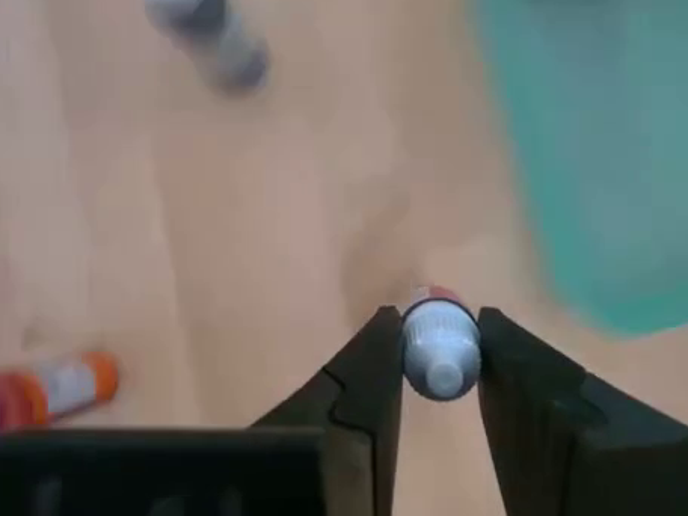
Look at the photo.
### the point at (352, 269) further than 10 cm from cam
Return a boolean.
true

### Please compute the straight-line distance between the point at (352, 269) and the tiny food coloring bottle at (435, 352).
19.5 cm

### Find the distance between the point at (602, 215) and the camera.
26.7 cm

### Quick one: depth of the tiny food coloring bottle at (435, 352)?
8.6 cm

